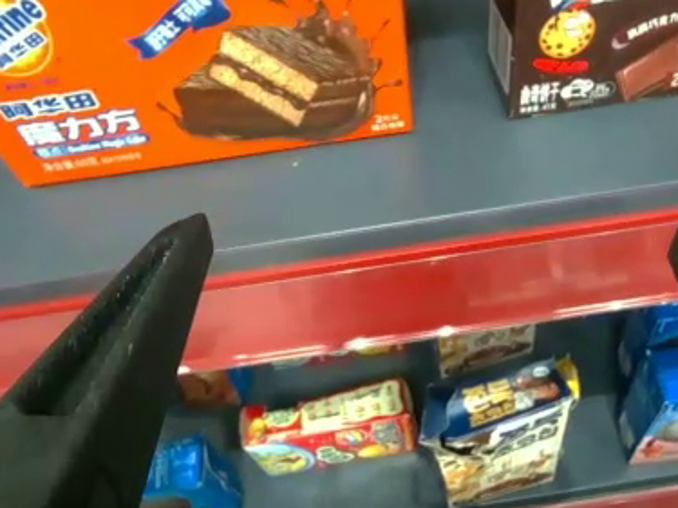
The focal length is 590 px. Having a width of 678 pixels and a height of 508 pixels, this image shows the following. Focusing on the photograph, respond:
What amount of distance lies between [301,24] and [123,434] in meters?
0.169

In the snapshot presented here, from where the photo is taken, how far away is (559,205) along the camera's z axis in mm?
221

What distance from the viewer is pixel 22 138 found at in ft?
0.816

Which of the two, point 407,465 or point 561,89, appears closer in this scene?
point 561,89

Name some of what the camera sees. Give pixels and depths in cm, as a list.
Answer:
- glossy red strip (503, 263): 22.2 cm

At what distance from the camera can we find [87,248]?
243mm

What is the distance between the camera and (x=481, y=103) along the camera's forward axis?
26.4 centimetres

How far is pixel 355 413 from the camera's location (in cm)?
49.6

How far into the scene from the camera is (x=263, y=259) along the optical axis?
0.228m

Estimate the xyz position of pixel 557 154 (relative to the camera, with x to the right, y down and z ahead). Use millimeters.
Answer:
(90, -41, 239)

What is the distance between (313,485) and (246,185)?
0.370 metres

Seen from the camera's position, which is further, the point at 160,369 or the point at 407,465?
the point at 407,465

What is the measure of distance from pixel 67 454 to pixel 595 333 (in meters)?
0.596

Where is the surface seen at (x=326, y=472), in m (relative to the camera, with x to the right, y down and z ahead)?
(-0.010, 0.198, 0.540)

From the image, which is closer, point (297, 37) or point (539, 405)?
point (297, 37)

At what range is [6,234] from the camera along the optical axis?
0.256 metres

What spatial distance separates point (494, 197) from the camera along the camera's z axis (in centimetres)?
22.8

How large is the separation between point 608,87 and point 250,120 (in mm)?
151
